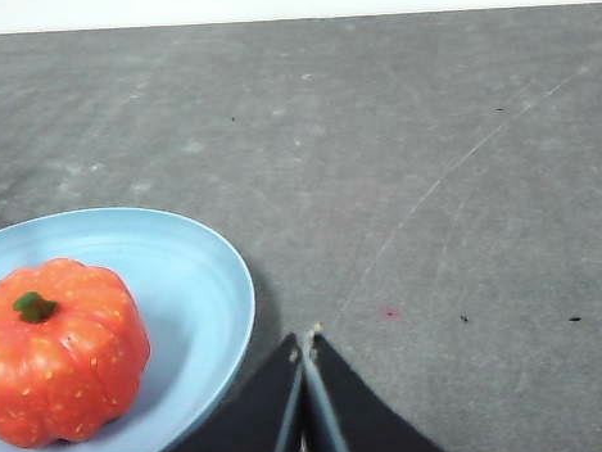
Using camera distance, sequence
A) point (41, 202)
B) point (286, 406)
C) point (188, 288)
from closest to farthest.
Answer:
point (286, 406), point (188, 288), point (41, 202)

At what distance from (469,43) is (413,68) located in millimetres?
89

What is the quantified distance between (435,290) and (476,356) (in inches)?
1.88

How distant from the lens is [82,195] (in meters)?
0.418

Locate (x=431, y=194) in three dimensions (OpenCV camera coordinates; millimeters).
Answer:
(86, -21, 382)

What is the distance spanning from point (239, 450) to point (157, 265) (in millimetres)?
269

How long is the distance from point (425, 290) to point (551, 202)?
0.381ft

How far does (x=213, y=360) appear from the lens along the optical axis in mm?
277

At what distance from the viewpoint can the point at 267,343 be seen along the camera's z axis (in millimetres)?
287

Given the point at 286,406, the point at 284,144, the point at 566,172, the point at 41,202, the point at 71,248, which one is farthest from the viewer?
the point at 284,144

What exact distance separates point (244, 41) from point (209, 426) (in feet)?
2.094

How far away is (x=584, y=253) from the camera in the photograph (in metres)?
0.320

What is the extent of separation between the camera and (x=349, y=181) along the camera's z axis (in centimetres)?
40.4

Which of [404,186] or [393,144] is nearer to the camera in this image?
[404,186]

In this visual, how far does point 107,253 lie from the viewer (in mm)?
348

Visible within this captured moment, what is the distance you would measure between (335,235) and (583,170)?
177 millimetres

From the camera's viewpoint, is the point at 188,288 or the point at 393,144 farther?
the point at 393,144

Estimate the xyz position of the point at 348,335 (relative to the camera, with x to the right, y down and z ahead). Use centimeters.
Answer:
(2.4, 5.5, 28.6)

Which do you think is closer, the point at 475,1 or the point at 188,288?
the point at 188,288

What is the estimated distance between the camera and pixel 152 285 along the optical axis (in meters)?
0.327

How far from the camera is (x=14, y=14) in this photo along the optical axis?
0.774 meters

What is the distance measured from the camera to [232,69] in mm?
601

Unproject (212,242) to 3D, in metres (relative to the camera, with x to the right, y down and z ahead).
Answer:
(-0.049, 0.009, 0.323)
